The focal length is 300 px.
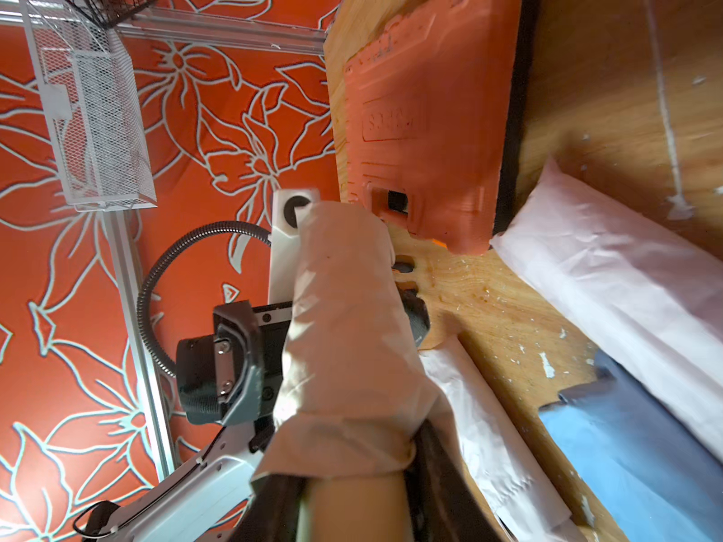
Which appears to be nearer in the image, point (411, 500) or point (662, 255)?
point (411, 500)

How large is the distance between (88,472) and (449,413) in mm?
798

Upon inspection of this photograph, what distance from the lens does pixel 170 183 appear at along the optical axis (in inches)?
23.12

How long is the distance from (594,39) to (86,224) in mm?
733

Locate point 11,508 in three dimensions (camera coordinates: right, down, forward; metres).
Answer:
(-0.612, 0.389, 0.547)

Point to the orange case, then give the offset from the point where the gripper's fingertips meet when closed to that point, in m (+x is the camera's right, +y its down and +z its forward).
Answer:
[429,117], offset (0.058, -0.176, 0.169)

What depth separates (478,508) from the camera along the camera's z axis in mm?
65

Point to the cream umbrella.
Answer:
(352,516)

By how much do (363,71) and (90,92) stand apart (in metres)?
0.443

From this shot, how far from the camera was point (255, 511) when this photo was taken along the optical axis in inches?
2.52

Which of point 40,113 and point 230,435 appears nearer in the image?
point 230,435

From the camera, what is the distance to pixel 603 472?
0.169m

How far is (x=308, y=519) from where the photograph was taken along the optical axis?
72mm

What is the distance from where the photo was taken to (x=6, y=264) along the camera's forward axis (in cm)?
51.1

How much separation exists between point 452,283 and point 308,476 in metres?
0.305

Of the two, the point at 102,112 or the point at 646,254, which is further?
the point at 102,112

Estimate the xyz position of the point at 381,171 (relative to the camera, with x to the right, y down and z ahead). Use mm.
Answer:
(23, -110, 355)

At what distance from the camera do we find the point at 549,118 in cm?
22.1

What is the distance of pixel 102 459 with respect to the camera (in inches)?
23.25
